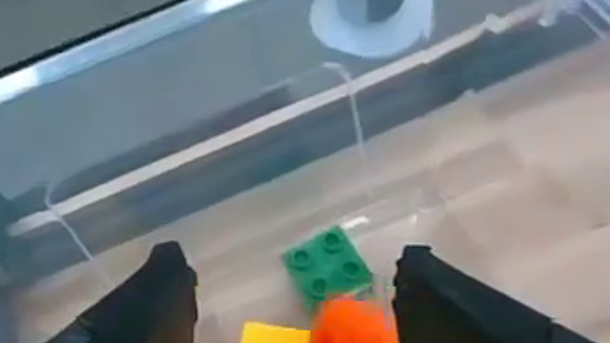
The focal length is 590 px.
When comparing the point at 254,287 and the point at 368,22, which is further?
the point at 254,287

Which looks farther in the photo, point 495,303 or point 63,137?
point 63,137

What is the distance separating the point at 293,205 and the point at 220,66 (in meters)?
0.126

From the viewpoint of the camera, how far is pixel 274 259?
30.5 cm

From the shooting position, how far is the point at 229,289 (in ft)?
0.984

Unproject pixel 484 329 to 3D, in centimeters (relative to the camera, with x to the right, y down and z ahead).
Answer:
(2.2, 1.9, 7.5)

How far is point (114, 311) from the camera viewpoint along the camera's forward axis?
7.5cm

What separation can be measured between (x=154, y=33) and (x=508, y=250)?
199 millimetres

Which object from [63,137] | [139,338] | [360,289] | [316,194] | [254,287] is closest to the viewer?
[139,338]

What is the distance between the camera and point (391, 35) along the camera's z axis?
22.5 centimetres

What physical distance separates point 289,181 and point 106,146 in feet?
0.412

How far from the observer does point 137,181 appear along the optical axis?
29.5 centimetres

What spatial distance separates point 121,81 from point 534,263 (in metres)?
0.209

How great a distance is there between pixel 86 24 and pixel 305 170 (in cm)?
150.4

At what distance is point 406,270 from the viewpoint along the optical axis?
0.099 m

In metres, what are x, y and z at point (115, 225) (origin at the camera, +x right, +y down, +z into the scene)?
(-0.102, 0.029, 0.309)

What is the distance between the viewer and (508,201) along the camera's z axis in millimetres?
310

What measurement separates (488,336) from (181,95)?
0.533 feet

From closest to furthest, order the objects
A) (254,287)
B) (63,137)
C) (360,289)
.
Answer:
(63,137) → (360,289) → (254,287)

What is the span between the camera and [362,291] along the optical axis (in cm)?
27.7

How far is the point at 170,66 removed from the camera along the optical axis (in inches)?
7.92

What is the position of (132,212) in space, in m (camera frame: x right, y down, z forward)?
(-0.092, 0.022, 0.307)

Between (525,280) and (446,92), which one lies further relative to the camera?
(446,92)
